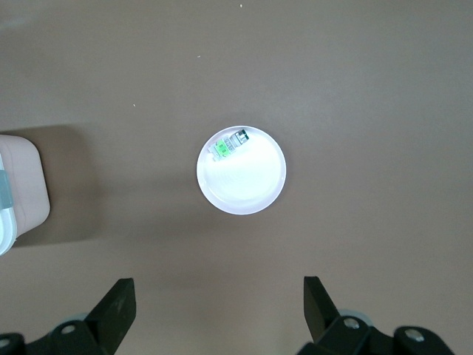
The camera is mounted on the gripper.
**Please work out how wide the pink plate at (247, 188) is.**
18.5 centimeters

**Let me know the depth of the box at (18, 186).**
52.2 centimeters

